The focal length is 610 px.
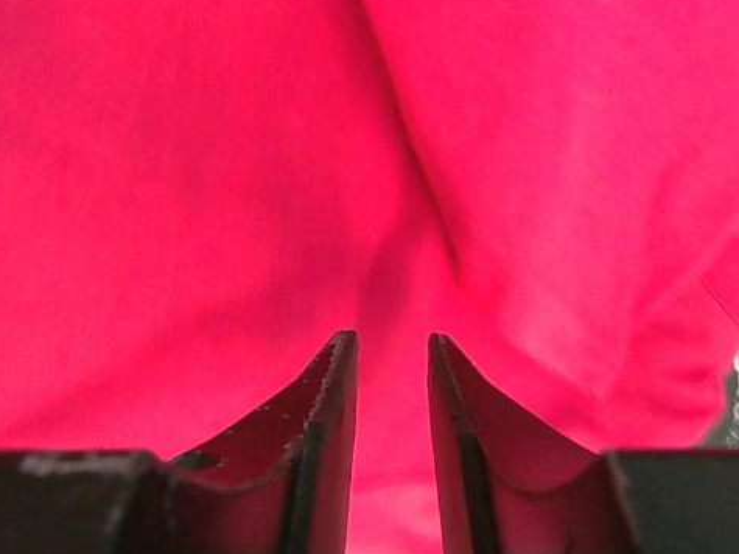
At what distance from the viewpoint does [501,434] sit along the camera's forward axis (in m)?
0.086

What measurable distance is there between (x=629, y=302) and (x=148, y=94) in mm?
153

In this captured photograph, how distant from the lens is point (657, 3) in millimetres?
163

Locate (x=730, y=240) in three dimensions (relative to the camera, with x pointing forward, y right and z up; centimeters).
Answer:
(21.0, 12.9, 1.3)

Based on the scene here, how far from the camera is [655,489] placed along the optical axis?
33 mm

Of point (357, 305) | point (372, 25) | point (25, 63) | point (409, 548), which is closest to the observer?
point (25, 63)

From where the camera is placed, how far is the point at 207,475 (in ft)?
0.233

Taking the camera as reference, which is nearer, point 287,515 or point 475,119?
point 287,515

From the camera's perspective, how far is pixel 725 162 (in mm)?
191

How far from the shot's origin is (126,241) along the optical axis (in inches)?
5.55

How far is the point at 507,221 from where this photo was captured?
0.164 meters

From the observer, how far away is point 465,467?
0.082m

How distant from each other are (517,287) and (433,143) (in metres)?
0.048

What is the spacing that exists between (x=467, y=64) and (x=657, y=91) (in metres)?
0.067

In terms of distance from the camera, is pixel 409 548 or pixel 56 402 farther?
pixel 409 548

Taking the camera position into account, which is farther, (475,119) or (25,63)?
(475,119)

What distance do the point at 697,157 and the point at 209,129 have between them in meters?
0.150

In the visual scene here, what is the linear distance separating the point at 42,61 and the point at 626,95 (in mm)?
148

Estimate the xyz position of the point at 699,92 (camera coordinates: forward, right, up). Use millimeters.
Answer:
(180, 101, 56)

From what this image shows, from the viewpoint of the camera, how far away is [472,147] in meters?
0.156

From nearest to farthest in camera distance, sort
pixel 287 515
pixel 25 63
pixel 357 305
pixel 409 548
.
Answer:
pixel 287 515 < pixel 25 63 < pixel 357 305 < pixel 409 548

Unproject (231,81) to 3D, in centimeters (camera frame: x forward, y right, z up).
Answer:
(13.4, -3.0, 4.3)

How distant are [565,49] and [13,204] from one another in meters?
0.137
